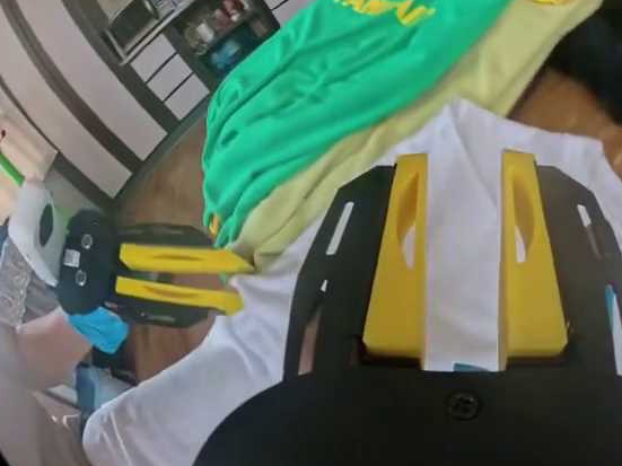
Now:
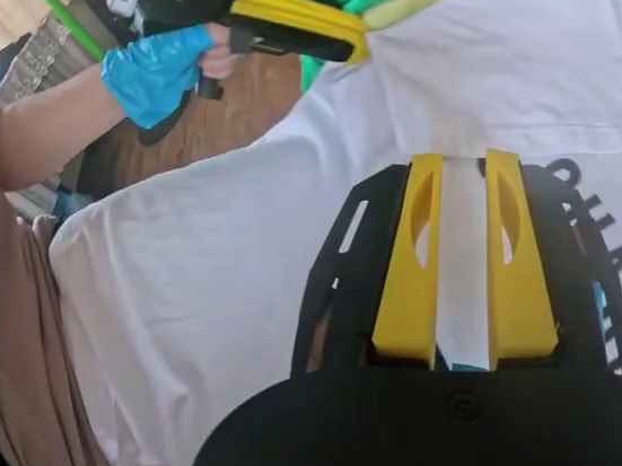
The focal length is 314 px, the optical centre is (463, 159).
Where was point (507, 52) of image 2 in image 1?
hidden
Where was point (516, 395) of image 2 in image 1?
on the gripper
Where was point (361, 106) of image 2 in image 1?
[259, 324]
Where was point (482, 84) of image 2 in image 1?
hidden
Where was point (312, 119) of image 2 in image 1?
[231, 334]
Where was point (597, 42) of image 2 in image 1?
[452, 197]
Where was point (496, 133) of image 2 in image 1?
hidden
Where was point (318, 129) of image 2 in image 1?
[237, 343]
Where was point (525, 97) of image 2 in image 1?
hidden
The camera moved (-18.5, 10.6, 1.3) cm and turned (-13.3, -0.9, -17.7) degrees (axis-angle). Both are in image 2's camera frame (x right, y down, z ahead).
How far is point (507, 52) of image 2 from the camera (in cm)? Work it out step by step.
Same point in image 1: hidden, so can't triangulate
Depth by eye ≈ 37.0 cm
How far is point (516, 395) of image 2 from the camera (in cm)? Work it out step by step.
Same point in image 1: it moves with the camera, so can't triangulate
Depth by eye ≈ 4.6 cm
